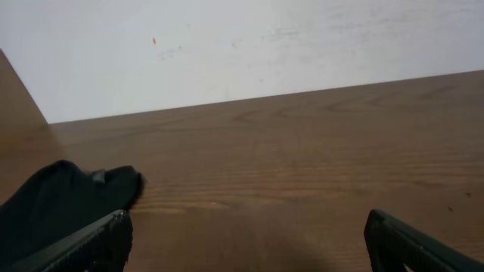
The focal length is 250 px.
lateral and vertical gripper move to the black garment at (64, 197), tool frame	24.8 cm to the left, 15.2 cm down
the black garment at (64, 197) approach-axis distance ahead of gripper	19.3 cm
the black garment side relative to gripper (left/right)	Left
